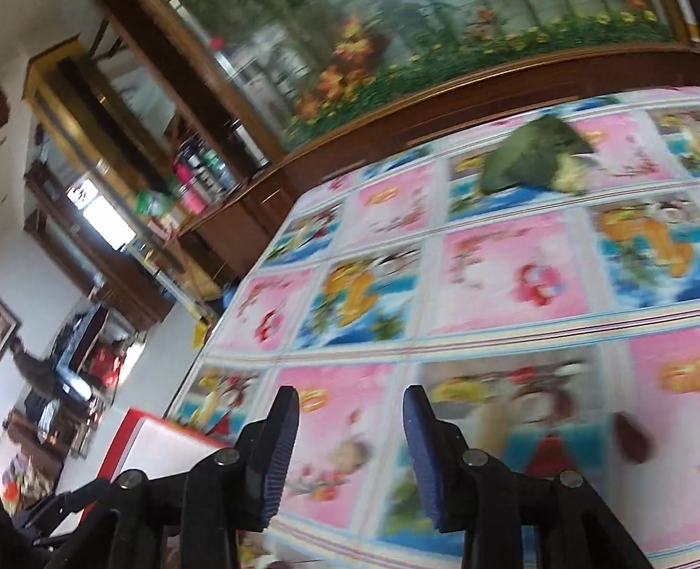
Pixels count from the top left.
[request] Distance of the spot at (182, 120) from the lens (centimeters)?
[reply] Around 163.5 cm.
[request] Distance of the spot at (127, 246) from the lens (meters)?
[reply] Looks like 3.135 m.
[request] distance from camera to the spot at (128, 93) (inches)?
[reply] Maybe 127.9 in.
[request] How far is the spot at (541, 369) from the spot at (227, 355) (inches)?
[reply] Roughly 13.4 in.
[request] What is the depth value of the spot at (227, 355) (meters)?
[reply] I'd say 0.380 m.
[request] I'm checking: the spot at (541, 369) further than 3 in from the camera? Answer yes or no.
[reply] yes
